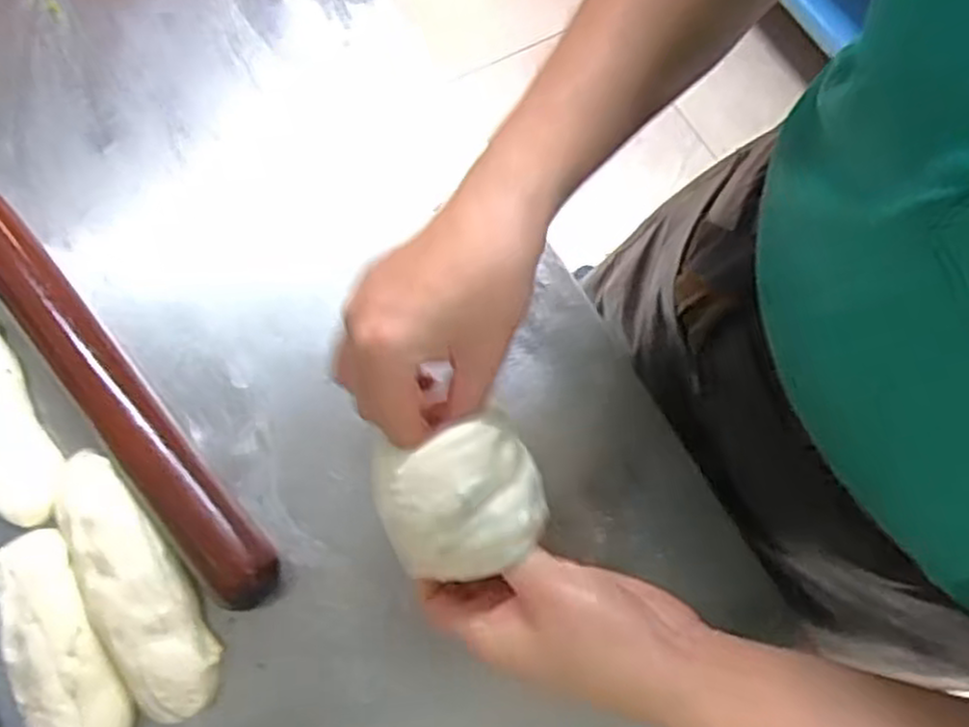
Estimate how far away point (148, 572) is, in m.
0.41
